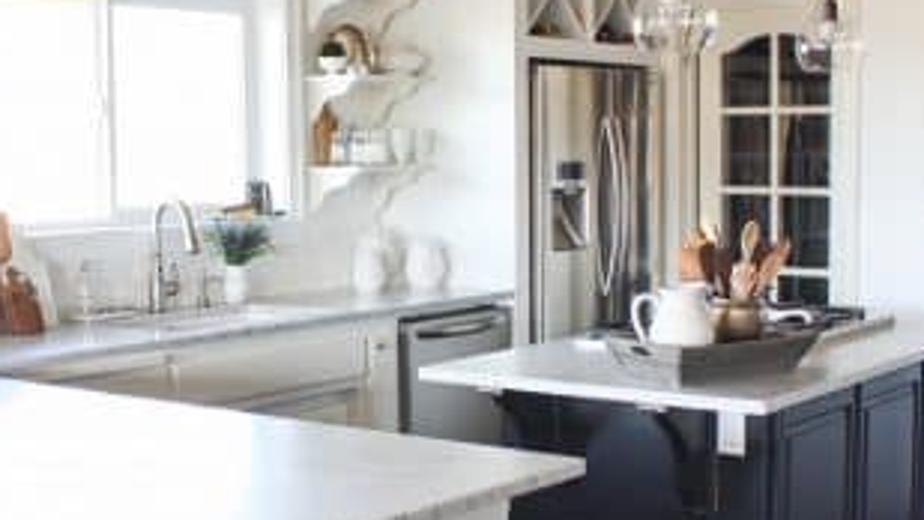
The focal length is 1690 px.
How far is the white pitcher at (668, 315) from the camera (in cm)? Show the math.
Edge pixels: (630, 319), (716, 319)
True span ≈ 19.9 cm
Apparent span = 716 - 630 = 86 px
Depth = focal length * true span / apparent span = 1690 * 19.9 / 86 = 391.1 cm
